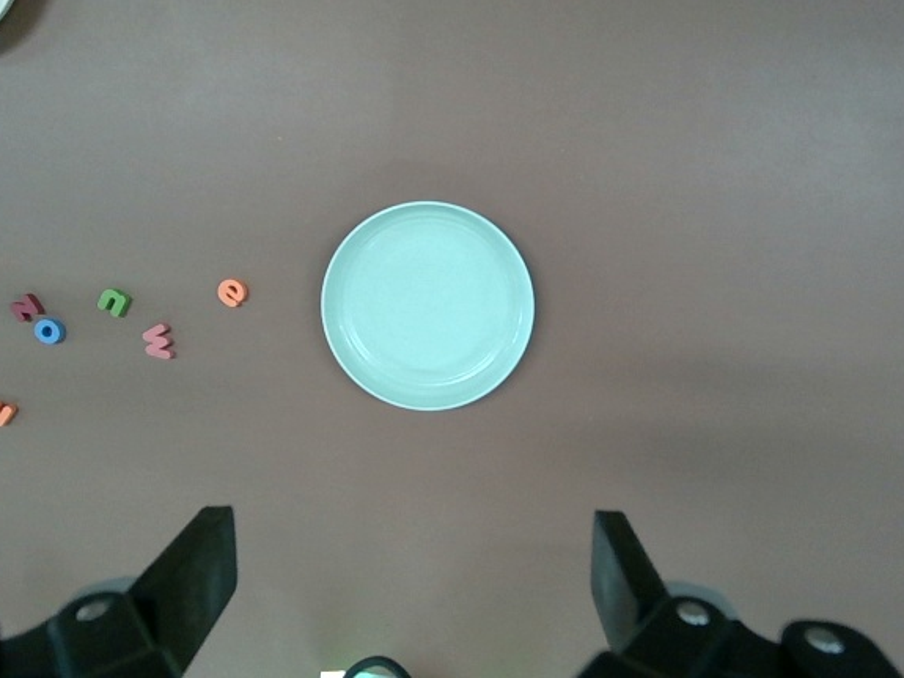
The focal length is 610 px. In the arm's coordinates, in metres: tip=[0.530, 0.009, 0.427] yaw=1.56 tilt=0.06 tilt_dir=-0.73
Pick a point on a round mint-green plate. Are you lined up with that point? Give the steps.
Round mint-green plate: at (426, 307)
Spot straight below the gripper: (461, 294)
Offset right in the image ≈ -0.034 m
Offset up in the image ≈ -0.013 m
Image right, in the arm's axes = (cos(yaw), sin(yaw)) = (cos(1.56), sin(1.56)) = (0.011, 1.000)
Image up, in the arm's axes = (-sin(yaw), cos(yaw)) = (-1.000, 0.011)
Move = offset right * image right + offset up * image up = -0.034 * (0.011, 1.000) + (-0.013) * (-1.000, 0.011) = (0.013, -0.034) m
Target = tip + move = (0.530, 0.009) + (0.013, -0.034) = (0.543, -0.025) m
Length of the move = sqrt(0.013^2 + (-0.034)^2) = 0.036 m
Lined up (within 0.02 m)? 0.036 >= 0.02, so no
